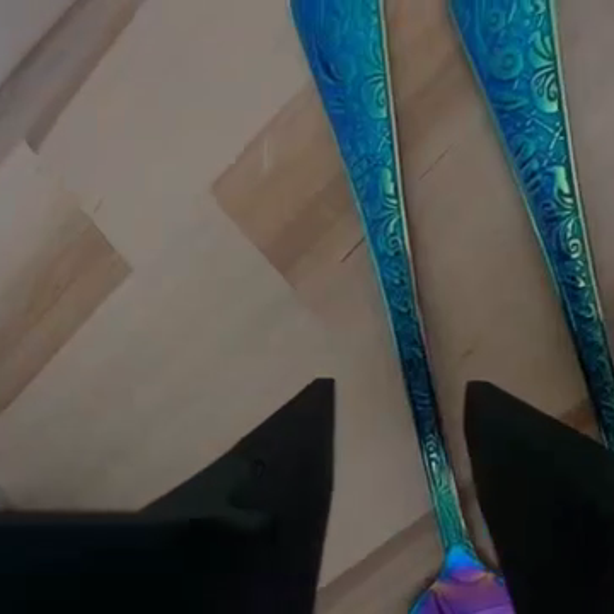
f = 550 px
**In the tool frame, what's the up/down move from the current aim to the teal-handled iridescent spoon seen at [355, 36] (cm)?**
Up by 7.0 cm.

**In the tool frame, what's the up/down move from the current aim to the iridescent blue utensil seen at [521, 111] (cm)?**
Up by 5.5 cm.

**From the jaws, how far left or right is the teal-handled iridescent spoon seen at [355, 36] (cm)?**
Left by 1.0 cm.

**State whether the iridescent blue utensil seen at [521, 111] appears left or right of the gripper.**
Right.

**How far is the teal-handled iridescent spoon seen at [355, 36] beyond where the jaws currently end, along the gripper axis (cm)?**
About 3.3 cm.

